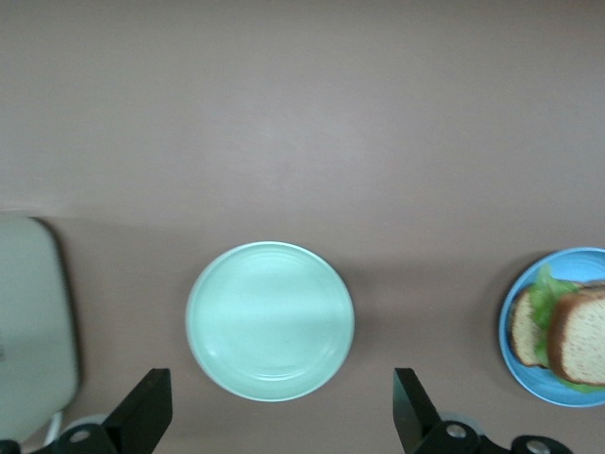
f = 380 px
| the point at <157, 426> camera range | 14 cm. |
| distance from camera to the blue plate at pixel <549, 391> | 47 cm. |
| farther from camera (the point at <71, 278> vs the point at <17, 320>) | The point at <71, 278>. |
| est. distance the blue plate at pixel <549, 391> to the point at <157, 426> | 51 cm. |
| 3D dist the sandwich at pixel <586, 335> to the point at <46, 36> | 71 cm. |
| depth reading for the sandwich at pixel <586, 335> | 40 cm. |
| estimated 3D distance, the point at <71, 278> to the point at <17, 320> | 10 cm. |
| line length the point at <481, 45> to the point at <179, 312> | 49 cm. |
